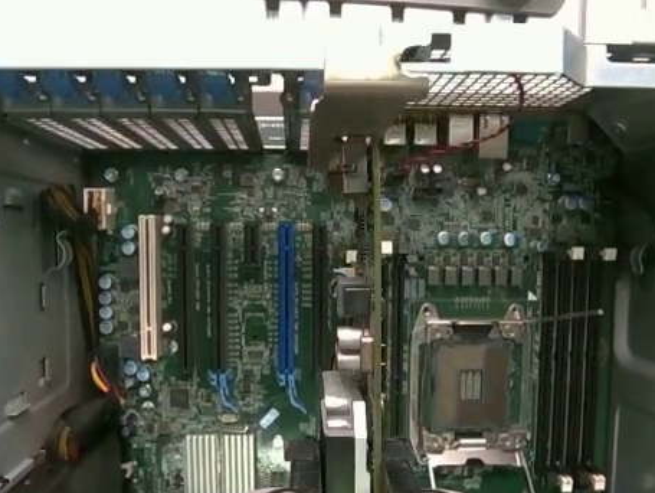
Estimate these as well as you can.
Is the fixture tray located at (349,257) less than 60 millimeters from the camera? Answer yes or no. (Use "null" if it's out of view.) null
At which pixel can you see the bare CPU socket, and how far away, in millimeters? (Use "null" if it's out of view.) (471,379), 351 millimeters
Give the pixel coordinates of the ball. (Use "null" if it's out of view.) null
